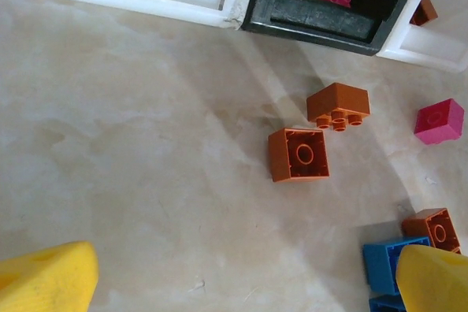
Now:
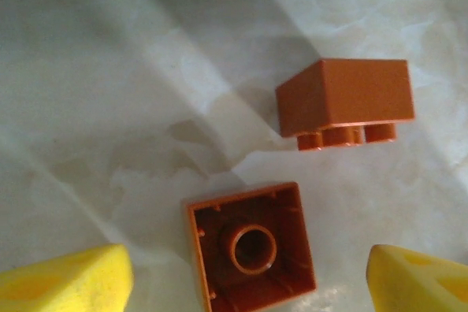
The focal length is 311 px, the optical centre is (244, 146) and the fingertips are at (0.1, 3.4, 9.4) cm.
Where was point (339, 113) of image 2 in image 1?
[341, 104]
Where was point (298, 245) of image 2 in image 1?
[322, 157]
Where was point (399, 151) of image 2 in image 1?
[361, 141]
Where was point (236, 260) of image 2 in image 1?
[298, 156]
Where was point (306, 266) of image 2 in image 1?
[324, 166]
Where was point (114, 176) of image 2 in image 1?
[238, 121]
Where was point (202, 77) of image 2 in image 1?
[276, 86]
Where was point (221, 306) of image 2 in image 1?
[293, 171]
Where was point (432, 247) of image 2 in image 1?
[376, 194]
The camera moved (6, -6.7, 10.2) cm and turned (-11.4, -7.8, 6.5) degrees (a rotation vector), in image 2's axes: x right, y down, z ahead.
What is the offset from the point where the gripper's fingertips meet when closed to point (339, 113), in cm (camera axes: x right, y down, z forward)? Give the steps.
In image 1: (341, 104)
Lens distortion: small
Without the rotation = (341, 104) rotated by (11.4, 7.8, -6.5) degrees = (387, 19)
Disparity in y = 19 - 113 = -94 px
Pixels from centre = 19 - 146 = -127 px
Depth = (focal length * move down - pixels from centre * move ahead) / disparity = (311 * (-6.7) - (-127) * 10.2) / (-94) = (-2083.7 - (-1295.4)) / (-94) = -788.3 / (-94) = 8.4 cm
Right of the camera = (x - centre x) * depth / focal length = (339 - 244) * 8.4 / 311 = 2.6 cm
Down from the camera = (y - centre y) * depth / focal length = (113 - 146) * 8.4 / 311 = -0.9 cm
Offset = (right, down, depth) - fingertips = (2.6, -0.9, 8.4) - (0.1, 3.4, 9.4) = (2.5, -4.3, -1.0) cm
If I closed now, would that point be between the fingertips? no
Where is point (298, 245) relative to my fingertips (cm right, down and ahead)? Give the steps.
In image 1: (322, 157)
Lens distortion: small
Without the rotation = (322, 157) rotated by (11.4, 7.8, -6.5) degrees = (368, 82)
Disparity in y = 82 - 245 = -163 px
Pixels from centre = 82 - 146 = -64 px
Depth = (focal length * move down - pixels from centre * move ahead) / disparity = (311 * (-6.7) - (-64) * 10.2) / (-163) = (-2083.7 - (-652.8)) / (-163) = -1430.9 / (-163) = 8.8 cm
Right of the camera = (x - centre x) * depth / focal length = (298 - 244) * 8.8 / 311 = 1.5 cm
Down from the camera = (y - centre y) * depth / focal length = (245 - 146) * 8.8 / 311 = 2.8 cm
Offset = (right, down, depth) - fingertips = (1.5, 2.8, 8.8) - (0.1, 3.4, 9.4) = (1.4, -0.6, -0.6) cm
If I closed now, would that point be between the fingertips? yes
